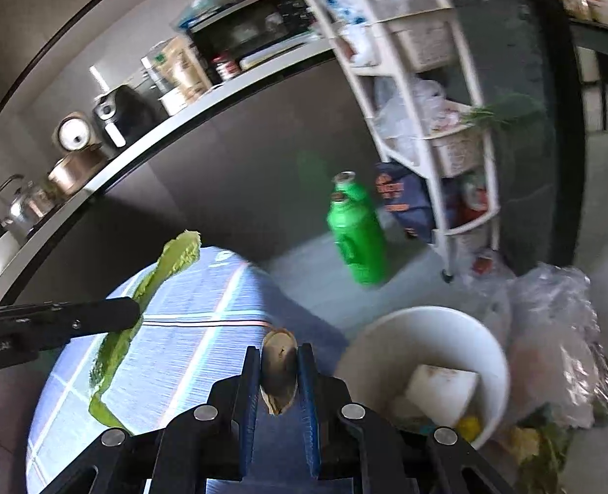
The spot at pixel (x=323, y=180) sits 1.20 meters from the camera.
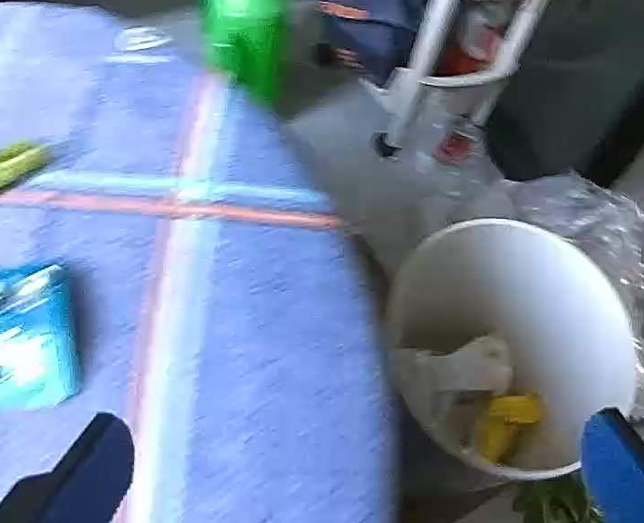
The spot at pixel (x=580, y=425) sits 0.41 meters from the camera.
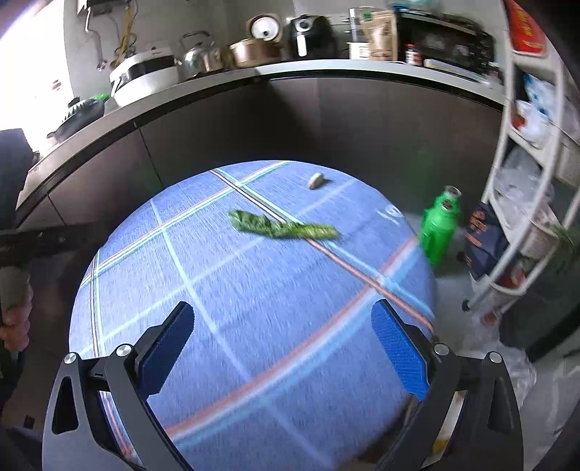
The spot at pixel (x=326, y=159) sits 1.07 meters from the camera.
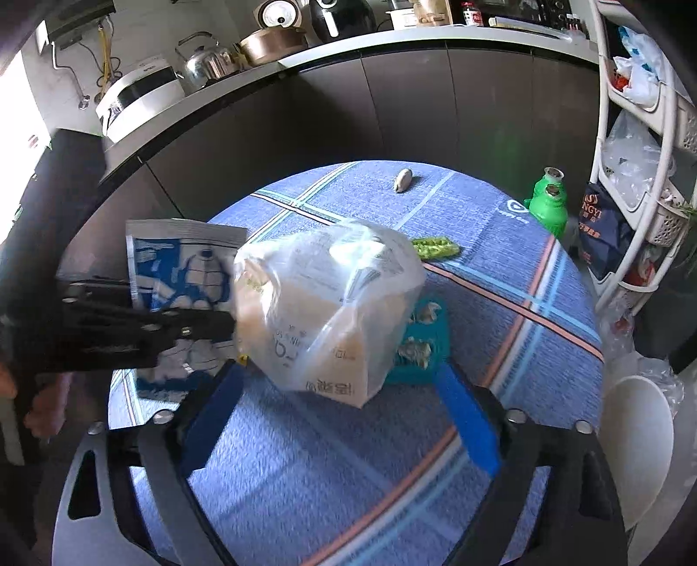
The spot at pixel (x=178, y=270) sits 0.15 meters from the camera.
